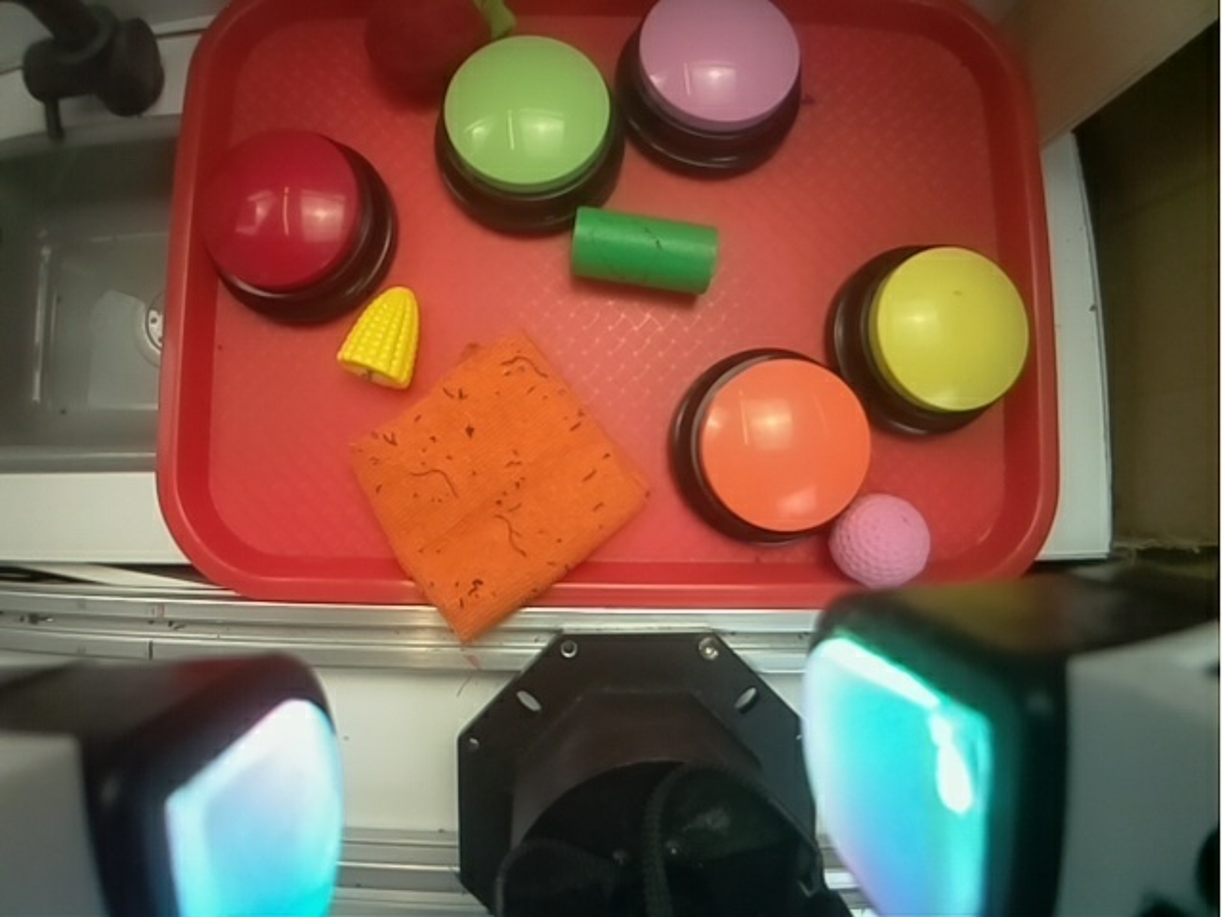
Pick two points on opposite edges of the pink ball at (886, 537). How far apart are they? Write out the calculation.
Physical size ~ 4.0 cm
Endpoints: (849, 576), (915, 509)
Size in the image = sqrt((915 - 849)**2 + (576 - 509)**2) = 94 px
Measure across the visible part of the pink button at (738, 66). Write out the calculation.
Physical size ~ 6.9 cm
Endpoints: (640, 66), (799, 66)
Size in the image = 799 - 640 = 159 px
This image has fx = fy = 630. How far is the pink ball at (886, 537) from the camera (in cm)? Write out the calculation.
Depth = focal length * physical size / size in the image = 630 * 4.0 / 94 = 26.8 cm
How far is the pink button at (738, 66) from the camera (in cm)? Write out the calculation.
Depth = focal length * physical size / size in the image = 630 * 6.9 / 159 = 27.3 cm
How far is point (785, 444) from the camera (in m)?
0.254
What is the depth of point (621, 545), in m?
0.284
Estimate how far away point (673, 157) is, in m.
0.281
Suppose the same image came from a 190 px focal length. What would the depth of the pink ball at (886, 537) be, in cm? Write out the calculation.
Depth = focal length * physical size / size in the image = 190 * 4.0 / 94 = 8.1 cm
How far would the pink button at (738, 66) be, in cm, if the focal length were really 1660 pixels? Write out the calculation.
Depth = focal length * physical size / size in the image = 1660 * 6.9 / 159 = 72.0 cm
